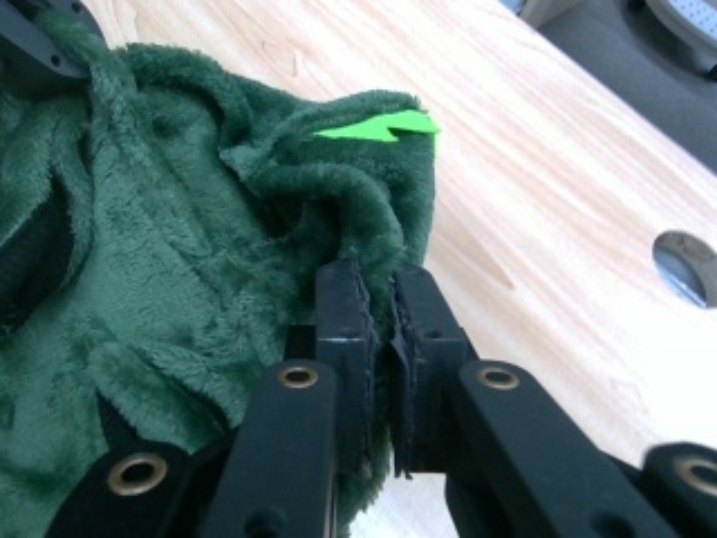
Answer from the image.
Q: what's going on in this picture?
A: a black two-fingered gripper is pinching the edge of a fuzzy dark green cloth on a light wooden table, with a bright green piece lying near the cloth's corner.
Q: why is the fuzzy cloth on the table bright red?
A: it's not red, the fuzzy cloth is dark green.
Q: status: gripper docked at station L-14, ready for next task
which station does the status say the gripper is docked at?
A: station L-14
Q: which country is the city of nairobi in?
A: nairobi is in kenya.
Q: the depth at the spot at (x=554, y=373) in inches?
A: 9.2
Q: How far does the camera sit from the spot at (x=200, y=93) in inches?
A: 5.7
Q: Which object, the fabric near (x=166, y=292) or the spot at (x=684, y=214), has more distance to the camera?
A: spot at (x=684, y=214)
